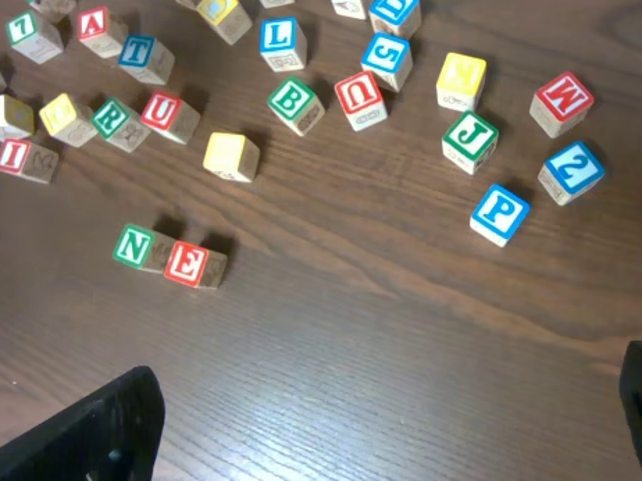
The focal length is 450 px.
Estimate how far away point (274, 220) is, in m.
0.37
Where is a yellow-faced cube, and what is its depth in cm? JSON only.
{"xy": [232, 153], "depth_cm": 35.3}
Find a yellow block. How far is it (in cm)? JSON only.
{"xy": [460, 79], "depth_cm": 33.3}
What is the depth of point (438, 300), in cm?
33.3
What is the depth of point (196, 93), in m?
0.41
